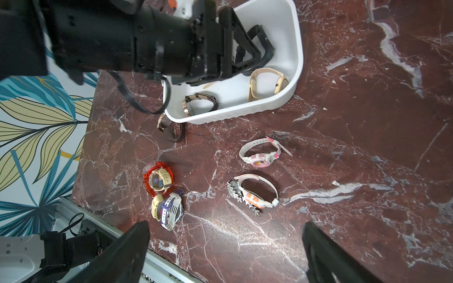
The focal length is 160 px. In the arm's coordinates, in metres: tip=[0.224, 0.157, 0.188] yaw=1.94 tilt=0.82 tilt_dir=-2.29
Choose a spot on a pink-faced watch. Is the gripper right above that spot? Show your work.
Pink-faced watch: pixel (260, 160)
Going straight down, the gripper lands at: (272, 201)
Error right in the image: about -0.016 m
Error up in the image: about 0.056 m
Image right, in the arm's axes = (cos(yaw), sin(yaw)) = (cos(1.94), sin(1.94)) = (-0.361, 0.933)
Image up, in the arm's axes = (-sin(yaw), cos(yaw)) = (-0.933, -0.361)
Move = error right * image right + error up * image up = -0.016 * (-0.361, 0.933) + 0.056 * (-0.933, -0.361) = (-0.046, -0.035) m
Target = tip + move = (0.224, 0.157) + (-0.046, -0.035) = (0.178, 0.122) m
Distance to move = sqrt((-0.046)^2 + (-0.035)^2) = 0.058 m
Lined up (within 0.02 m)? 0.058 >= 0.02, so no
